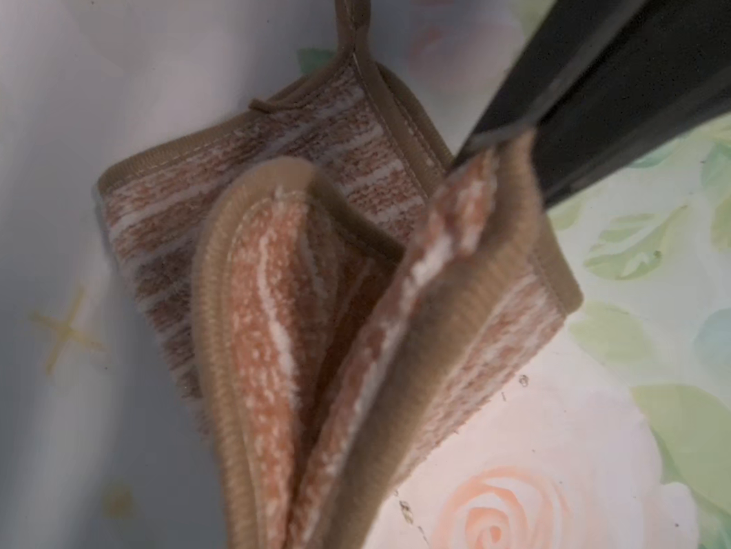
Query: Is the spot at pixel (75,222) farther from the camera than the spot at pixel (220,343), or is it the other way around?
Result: the spot at pixel (75,222)
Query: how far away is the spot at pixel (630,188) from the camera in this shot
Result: 7.4 inches
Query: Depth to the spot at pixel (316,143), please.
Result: 6.9 inches
